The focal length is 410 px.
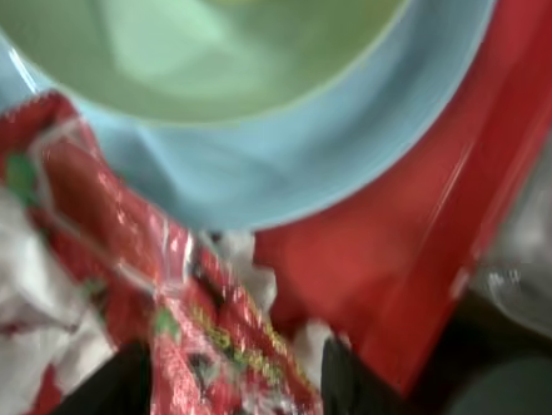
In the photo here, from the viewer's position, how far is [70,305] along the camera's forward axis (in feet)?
0.369

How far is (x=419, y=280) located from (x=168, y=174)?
4.17 inches

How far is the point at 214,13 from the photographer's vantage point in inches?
5.47

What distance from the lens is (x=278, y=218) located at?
0.138 metres

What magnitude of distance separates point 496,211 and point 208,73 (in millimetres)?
116

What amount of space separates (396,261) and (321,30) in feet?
0.307

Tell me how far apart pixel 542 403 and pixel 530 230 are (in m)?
0.083

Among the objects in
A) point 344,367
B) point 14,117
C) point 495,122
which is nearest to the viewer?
point 344,367

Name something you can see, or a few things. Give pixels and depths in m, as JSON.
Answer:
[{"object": "red printed snack wrapper", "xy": [217, 321], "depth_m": 0.119}]

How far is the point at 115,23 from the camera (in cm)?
13.3

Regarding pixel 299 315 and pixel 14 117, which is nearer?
pixel 14 117

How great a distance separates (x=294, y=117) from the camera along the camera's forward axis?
142 millimetres

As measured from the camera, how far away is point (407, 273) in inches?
6.66

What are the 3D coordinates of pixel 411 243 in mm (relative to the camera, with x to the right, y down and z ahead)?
(54, 15, 169)

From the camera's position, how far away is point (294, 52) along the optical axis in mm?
132

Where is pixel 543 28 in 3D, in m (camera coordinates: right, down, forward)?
(0.096, -0.065, 0.156)

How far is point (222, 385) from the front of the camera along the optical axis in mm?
121

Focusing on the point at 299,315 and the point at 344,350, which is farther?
the point at 299,315
